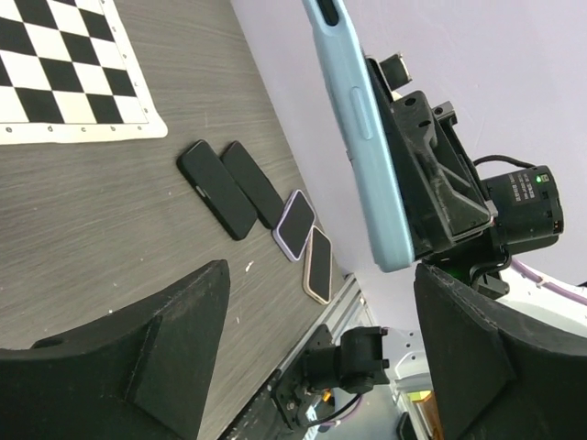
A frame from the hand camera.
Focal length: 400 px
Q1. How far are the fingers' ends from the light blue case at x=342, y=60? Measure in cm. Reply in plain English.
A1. The light blue case is 7.5cm away.

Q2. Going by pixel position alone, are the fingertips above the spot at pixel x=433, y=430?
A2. Yes.

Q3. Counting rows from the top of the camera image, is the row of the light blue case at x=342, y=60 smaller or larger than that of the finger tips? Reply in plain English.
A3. The row number is smaller for the light blue case at x=342, y=60.

